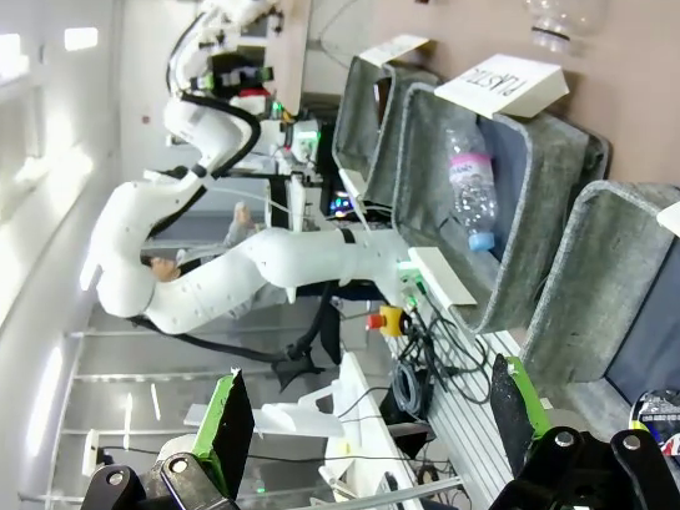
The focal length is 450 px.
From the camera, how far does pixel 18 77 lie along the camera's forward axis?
7.822 ft

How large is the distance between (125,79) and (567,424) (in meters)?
5.619

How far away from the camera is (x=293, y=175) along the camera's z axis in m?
2.185

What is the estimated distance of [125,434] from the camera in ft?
9.702

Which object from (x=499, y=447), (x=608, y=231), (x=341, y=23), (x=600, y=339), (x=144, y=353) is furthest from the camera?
(x=144, y=353)

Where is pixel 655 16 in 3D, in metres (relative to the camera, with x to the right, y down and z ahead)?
(0.279, -0.217, 0.293)

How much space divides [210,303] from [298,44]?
145.2 centimetres

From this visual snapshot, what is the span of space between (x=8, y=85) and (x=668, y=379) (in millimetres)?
3365

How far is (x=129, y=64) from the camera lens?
457.0 centimetres

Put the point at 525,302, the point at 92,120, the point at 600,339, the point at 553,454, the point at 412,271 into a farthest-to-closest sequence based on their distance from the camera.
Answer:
the point at 92,120, the point at 412,271, the point at 525,302, the point at 600,339, the point at 553,454

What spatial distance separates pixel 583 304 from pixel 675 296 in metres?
0.087

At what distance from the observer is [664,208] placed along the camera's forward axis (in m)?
0.233

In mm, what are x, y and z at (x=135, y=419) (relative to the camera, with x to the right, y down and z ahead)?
(-1595, 1261, 3108)

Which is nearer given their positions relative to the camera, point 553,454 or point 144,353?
point 553,454

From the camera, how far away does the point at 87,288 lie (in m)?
4.071

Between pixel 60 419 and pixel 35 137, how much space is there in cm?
211.4

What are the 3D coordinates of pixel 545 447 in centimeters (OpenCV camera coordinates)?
(4.8, 4.5, 9.1)

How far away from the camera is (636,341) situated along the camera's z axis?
1.118ft

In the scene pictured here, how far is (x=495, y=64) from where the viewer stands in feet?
1.549

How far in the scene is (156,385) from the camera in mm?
3453

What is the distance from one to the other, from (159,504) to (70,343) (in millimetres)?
4130

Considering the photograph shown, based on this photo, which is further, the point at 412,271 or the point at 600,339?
the point at 412,271

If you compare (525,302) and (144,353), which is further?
(144,353)
